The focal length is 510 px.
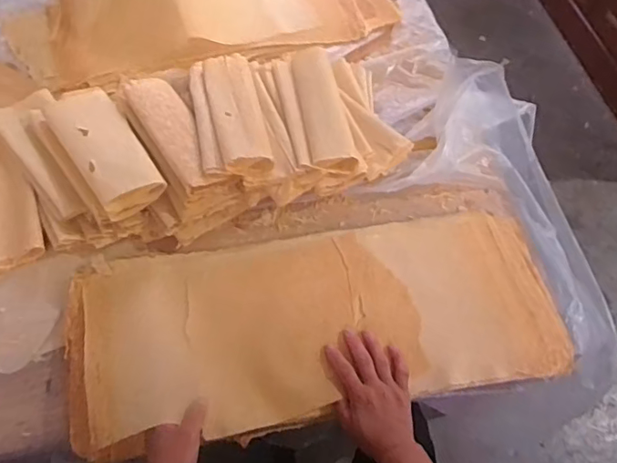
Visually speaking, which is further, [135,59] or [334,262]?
[135,59]

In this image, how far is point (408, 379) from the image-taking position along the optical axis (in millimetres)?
715

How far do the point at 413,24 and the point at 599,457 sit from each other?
1.044m

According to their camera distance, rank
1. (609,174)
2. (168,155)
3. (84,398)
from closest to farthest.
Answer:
1. (84,398)
2. (168,155)
3. (609,174)

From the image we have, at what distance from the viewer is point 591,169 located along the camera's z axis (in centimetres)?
162.4

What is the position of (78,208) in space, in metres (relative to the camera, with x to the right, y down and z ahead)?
(-0.361, -0.036, 0.801)

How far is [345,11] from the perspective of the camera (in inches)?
44.49

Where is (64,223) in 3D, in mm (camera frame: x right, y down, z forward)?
(-380, -12, 794)

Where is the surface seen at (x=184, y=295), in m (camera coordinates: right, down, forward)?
(-0.183, 0.095, 0.753)

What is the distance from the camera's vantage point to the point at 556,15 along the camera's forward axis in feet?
6.505

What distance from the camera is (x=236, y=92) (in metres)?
0.871

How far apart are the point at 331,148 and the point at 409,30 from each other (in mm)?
468

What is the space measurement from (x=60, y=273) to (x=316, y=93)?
0.510 m

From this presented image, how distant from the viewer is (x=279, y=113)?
0.899 m

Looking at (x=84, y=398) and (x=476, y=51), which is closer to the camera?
(x=84, y=398)

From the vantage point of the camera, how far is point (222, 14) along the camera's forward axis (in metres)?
1.084

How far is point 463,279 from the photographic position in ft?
2.619

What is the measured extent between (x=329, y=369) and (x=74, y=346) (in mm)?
357

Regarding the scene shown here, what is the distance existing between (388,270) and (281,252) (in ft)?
0.569

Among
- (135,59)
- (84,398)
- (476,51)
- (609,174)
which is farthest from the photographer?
(476,51)

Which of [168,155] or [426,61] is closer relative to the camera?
[168,155]

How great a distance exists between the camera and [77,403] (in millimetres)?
666

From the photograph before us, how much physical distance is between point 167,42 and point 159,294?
1.886 ft
